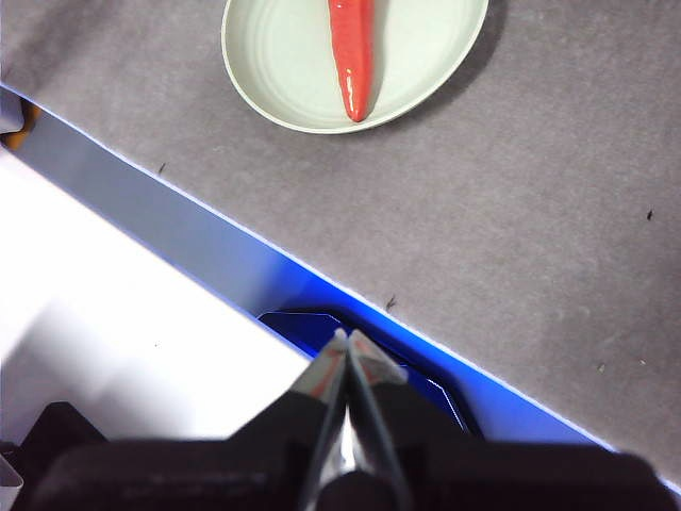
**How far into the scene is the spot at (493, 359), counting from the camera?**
291 millimeters

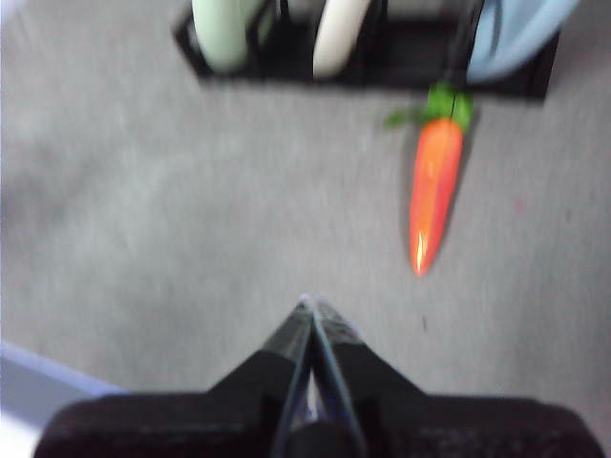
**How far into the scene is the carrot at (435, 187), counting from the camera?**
361 millimeters

